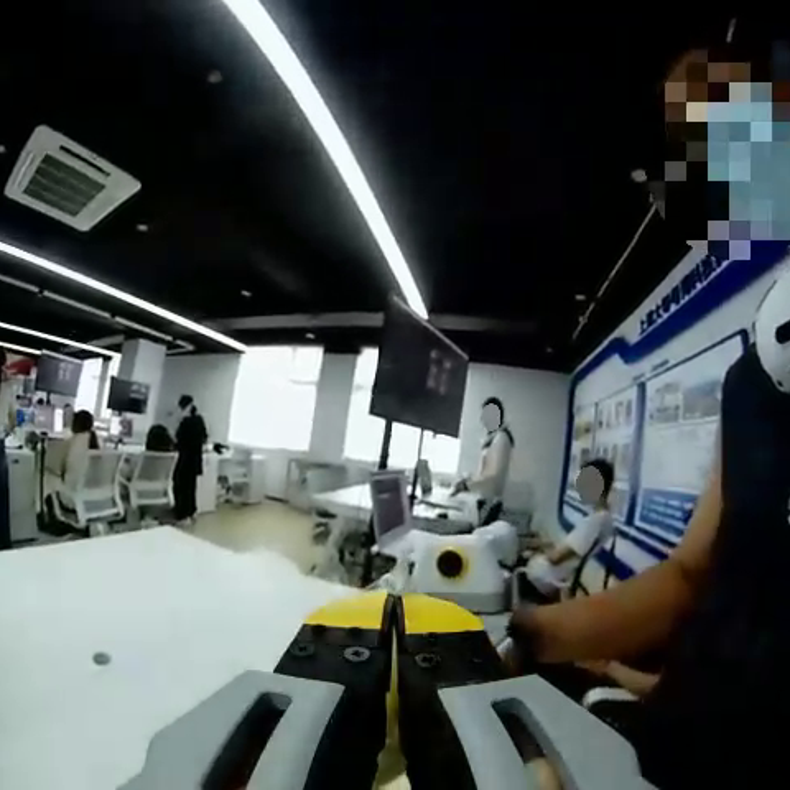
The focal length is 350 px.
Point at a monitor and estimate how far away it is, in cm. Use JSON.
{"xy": [420, 377], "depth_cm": 111.1}
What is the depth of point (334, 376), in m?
5.32
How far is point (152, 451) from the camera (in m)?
2.31
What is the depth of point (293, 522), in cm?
407.0
